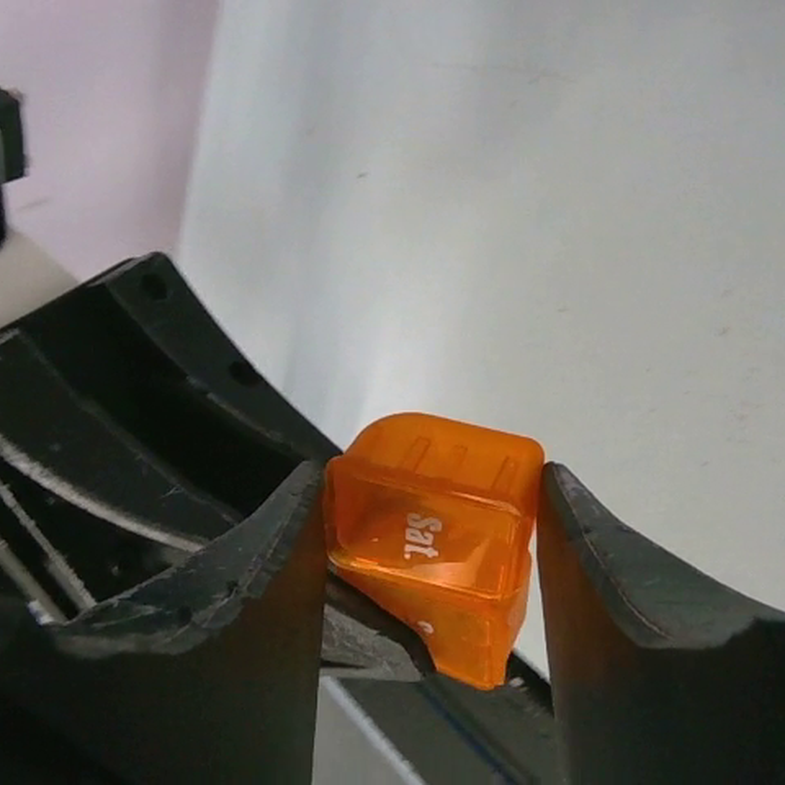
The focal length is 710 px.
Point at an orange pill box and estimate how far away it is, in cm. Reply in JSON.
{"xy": [432, 489], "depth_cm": 13.1}
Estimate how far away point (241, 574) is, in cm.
8.6
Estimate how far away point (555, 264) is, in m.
0.38
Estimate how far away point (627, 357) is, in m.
0.36
